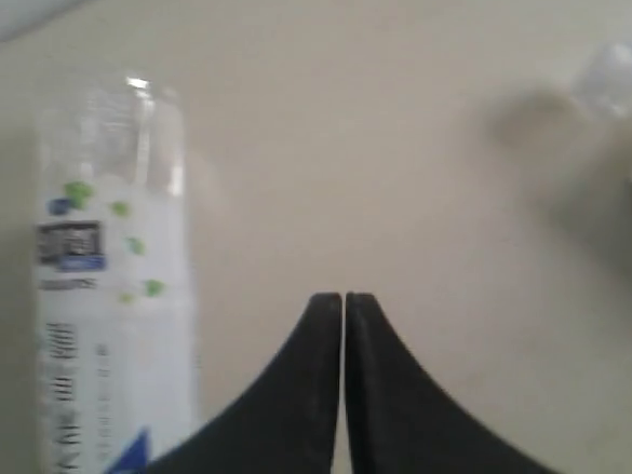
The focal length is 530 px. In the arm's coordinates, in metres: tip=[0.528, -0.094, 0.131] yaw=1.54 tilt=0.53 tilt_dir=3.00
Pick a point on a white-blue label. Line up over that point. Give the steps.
White-blue label: pixel (109, 281)
Spot straight below the gripper: (326, 303)
Offset right in the picture: about -0.085 m
Offset up in the picture: about 0.011 m
Picture right, in the arm's axes = (cos(yaw), sin(yaw)) = (cos(1.54), sin(1.54)) = (0.031, 1.000)
Picture up, in the arm's axes = (-sin(yaw), cos(yaw)) = (-1.000, 0.031)
Move = offset right * picture right + offset up * picture up = -0.085 * (0.031, 1.000) + 0.011 * (-1.000, 0.031) = (-0.014, -0.085) m
Goal = tip + move = (0.528, -0.094) + (-0.014, -0.085) = (0.514, -0.179) m
Length of the move = sqrt((-0.014)^2 + (-0.085)^2) = 0.086 m
Already lined up (within 0.02 m)? 0.086 >= 0.02, so no
